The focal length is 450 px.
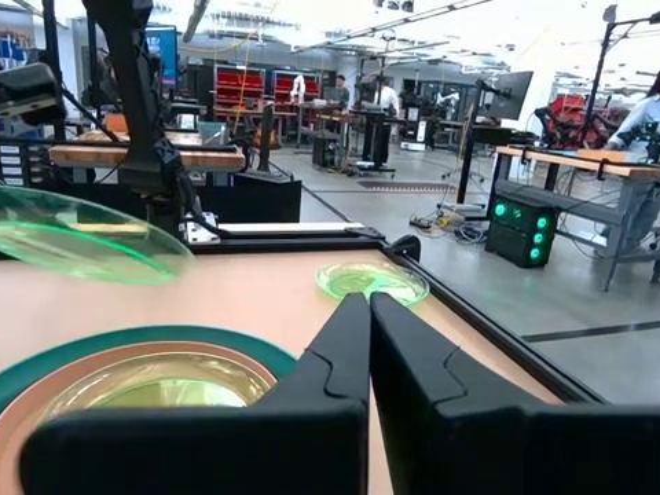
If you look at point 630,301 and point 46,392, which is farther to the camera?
point 630,301

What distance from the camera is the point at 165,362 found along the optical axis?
0.37 metres

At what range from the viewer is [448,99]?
5.45 m

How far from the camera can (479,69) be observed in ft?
17.98

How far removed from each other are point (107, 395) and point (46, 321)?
228mm

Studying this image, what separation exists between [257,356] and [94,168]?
1.72m

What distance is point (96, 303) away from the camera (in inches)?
21.70

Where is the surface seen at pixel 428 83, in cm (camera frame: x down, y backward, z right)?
(-205.6, -554.6, 123.0)

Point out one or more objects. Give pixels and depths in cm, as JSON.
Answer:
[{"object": "peach plate", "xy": [14, 418], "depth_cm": 29.0}, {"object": "small green plate", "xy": [165, 385], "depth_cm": 35.1}]

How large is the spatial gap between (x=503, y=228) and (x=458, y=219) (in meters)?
0.60

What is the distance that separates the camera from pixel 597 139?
3.65m

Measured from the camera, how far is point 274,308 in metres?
0.58

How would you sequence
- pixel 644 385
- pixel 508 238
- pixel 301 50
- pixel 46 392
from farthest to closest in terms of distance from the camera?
1. pixel 301 50
2. pixel 508 238
3. pixel 644 385
4. pixel 46 392

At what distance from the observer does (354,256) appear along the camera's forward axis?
797 millimetres

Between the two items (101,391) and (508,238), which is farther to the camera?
(508,238)

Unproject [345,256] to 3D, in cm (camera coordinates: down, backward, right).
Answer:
(1.6, -79.5, 2.8)

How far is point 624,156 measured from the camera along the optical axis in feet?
10.08

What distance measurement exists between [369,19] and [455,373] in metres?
5.95
